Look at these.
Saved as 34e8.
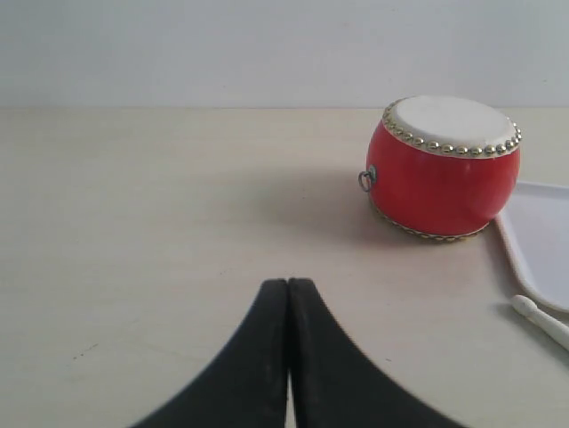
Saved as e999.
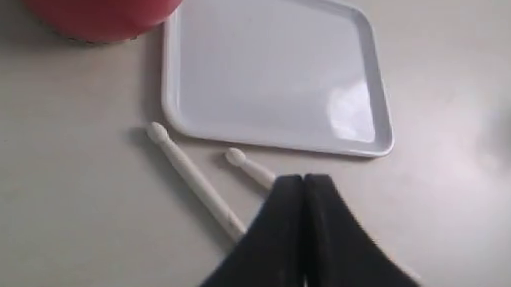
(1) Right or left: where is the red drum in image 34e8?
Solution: right
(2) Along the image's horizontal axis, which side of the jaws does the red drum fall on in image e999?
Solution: left
